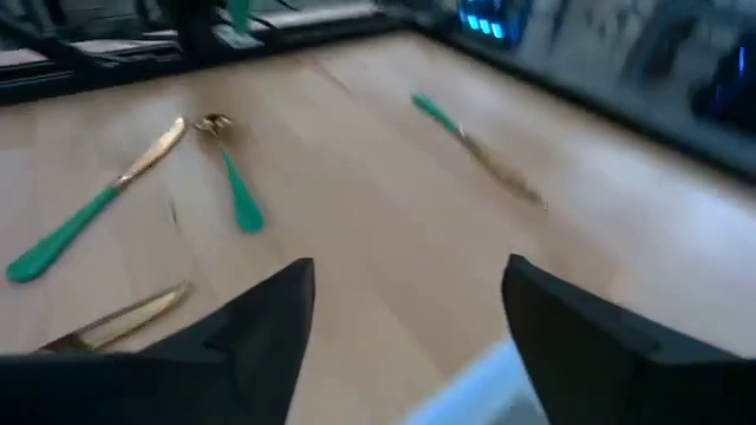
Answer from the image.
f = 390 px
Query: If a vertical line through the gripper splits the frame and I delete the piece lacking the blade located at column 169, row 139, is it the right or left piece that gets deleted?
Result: right
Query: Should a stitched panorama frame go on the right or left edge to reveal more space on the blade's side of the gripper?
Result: left
